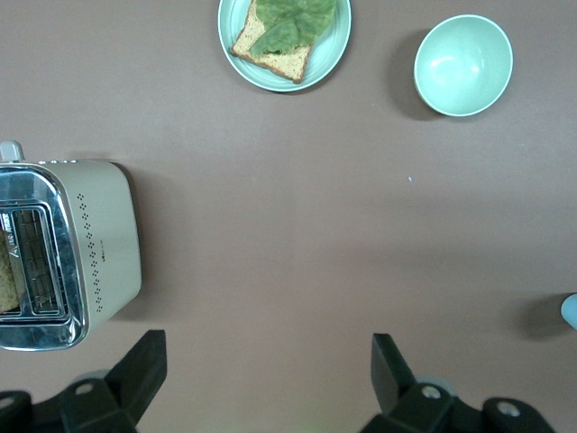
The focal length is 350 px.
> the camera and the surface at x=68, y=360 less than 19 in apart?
No
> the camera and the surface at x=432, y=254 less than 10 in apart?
No
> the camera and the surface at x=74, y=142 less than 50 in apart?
Yes
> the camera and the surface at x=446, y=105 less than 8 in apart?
No
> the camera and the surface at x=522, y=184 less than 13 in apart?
No
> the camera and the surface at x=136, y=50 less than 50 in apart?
Yes
